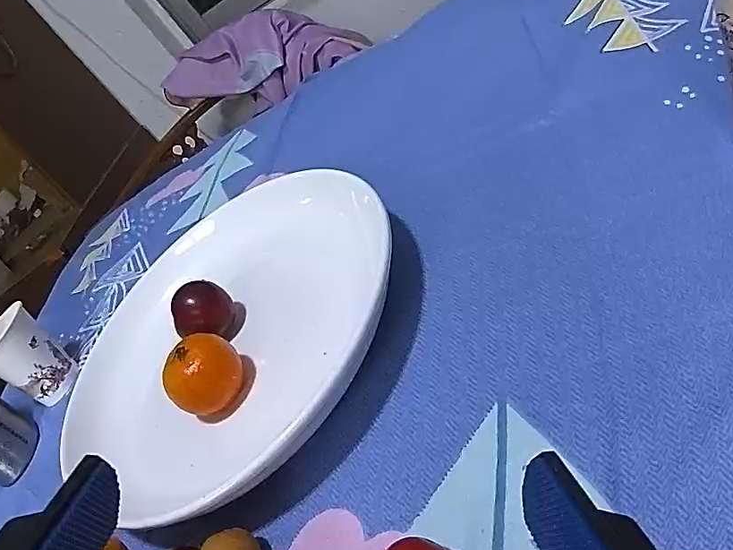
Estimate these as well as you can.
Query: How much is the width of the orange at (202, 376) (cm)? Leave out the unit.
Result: 4.4
